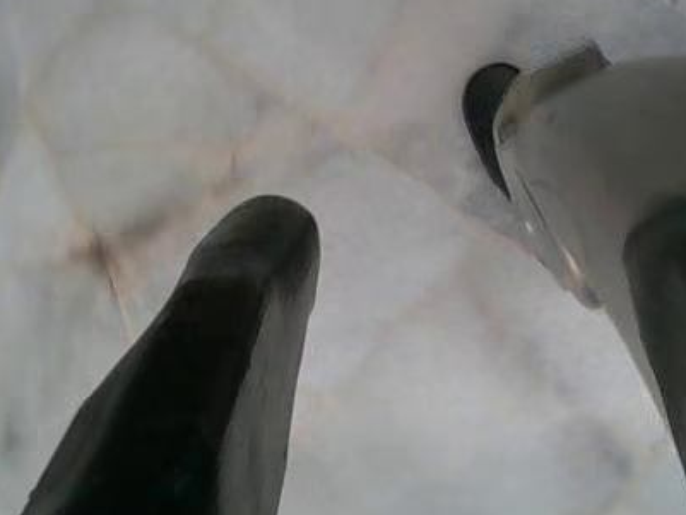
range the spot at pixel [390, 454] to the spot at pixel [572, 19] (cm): 42
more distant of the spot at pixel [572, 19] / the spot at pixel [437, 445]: spot at pixel [437, 445]
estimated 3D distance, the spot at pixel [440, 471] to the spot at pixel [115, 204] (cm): 39
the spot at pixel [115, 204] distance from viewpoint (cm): 63
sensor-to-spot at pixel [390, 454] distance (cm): 65
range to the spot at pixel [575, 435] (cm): 62
